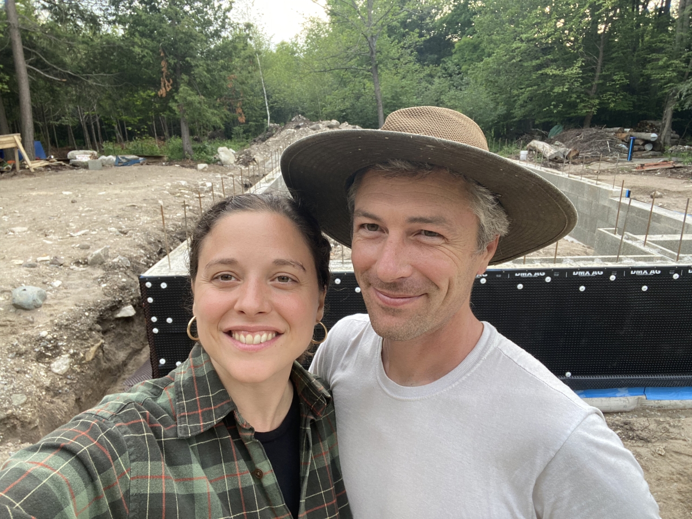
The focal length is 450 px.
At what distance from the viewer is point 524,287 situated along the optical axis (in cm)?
388

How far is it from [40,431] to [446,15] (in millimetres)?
43983

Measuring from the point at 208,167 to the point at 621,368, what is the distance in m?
16.0

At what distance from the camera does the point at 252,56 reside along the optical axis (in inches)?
843

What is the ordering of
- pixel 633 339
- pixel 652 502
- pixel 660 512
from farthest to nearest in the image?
1. pixel 633 339
2. pixel 660 512
3. pixel 652 502

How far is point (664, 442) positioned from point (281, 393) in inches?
150

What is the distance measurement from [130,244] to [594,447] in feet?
23.5

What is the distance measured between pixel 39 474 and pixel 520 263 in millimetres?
4557

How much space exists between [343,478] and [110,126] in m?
35.9

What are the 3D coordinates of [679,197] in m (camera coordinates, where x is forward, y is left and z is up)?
(10.84, -7.95, 1.48)

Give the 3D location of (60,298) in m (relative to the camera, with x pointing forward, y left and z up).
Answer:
(5.26, 3.30, -0.45)

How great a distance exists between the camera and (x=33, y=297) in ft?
16.2

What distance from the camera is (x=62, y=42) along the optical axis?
1614 cm

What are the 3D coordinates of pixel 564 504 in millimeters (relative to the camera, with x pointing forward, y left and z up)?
(1076, -518, -581)

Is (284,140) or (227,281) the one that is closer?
(227,281)

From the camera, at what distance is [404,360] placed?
56.6 inches

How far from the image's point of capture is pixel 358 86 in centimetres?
2938

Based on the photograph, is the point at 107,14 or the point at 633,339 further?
the point at 107,14

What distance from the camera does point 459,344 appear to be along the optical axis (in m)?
1.41

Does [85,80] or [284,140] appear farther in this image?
[284,140]

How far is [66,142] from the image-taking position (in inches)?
1180

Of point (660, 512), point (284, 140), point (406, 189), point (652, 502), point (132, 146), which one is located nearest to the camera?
point (652, 502)

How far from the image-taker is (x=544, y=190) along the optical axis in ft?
4.74
